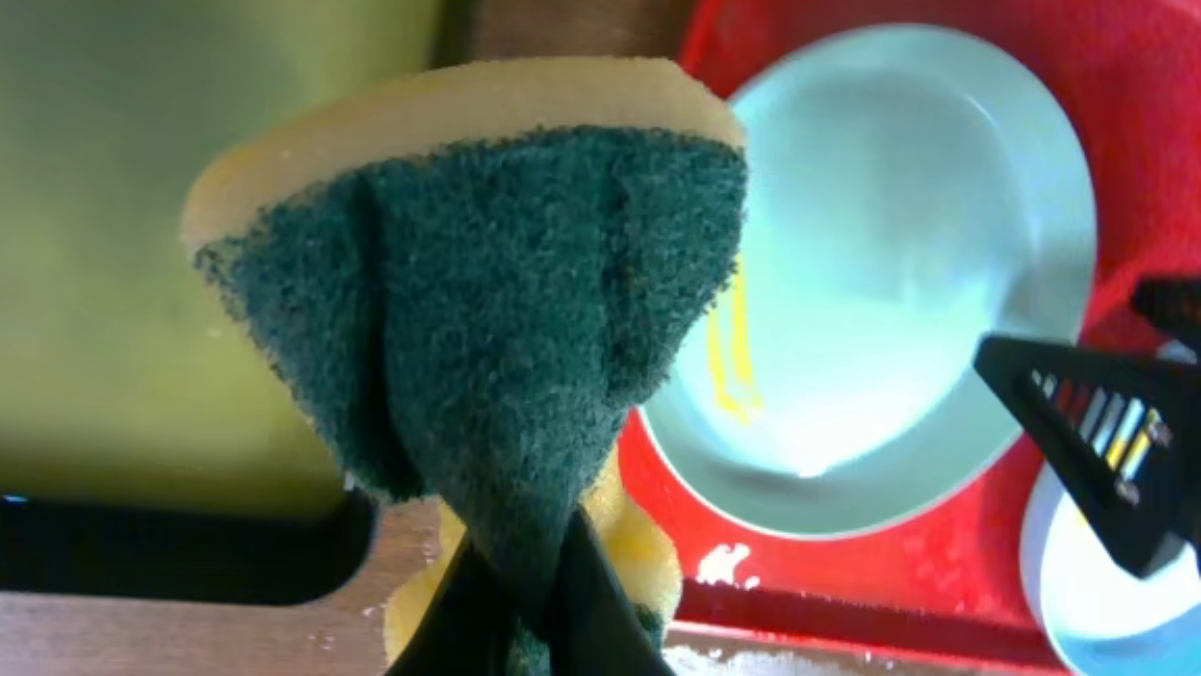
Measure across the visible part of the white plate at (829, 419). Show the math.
Real size ≈ 19.7 cm
Edges: (813, 538), (958, 34)
Size in pixels = sqrt((958 - 813)^2 + (538 - 34)^2) = 524 px
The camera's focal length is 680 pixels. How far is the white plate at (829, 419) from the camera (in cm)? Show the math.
Depth = focal length * real size / size in pixels = 680 * 19.7 / 524 = 25.6 cm
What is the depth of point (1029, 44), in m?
0.250
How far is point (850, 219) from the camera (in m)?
0.252
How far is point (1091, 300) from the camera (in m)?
0.287
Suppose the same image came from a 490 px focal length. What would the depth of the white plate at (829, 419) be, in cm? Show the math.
Depth = focal length * real size / size in pixels = 490 * 19.7 / 524 = 18.4 cm
